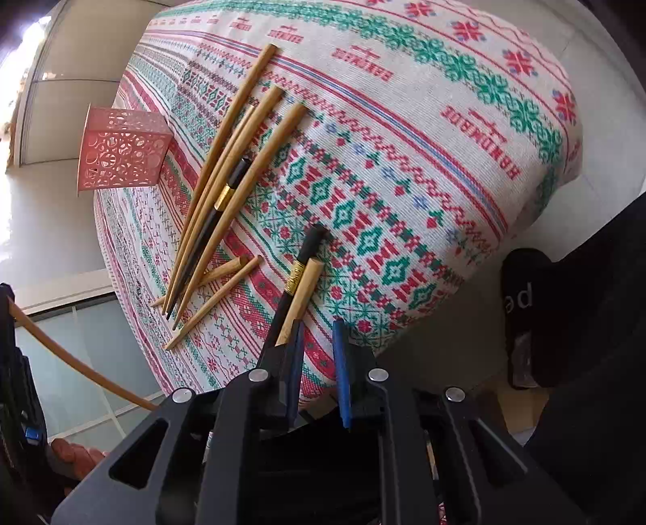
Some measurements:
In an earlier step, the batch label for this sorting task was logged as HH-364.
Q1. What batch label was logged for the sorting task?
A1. The batch label logged was HH-364.

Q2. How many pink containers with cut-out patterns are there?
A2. There is one pink container with cut-out patterns.

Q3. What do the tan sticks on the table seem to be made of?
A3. Wood or bamboo

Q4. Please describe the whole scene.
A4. A table covered with a red, green and white patterned cloth has tan sticks and black-and-gold pieces lying across it. Black gripper jaws reach in from the bottom of the view. Tiled flooring shows around the table, and someone in dark clothing is at the right.

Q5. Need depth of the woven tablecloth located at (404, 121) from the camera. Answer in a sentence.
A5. Looking through the camera, the woven tablecloth located at (404, 121) is about 9.2 cm away.

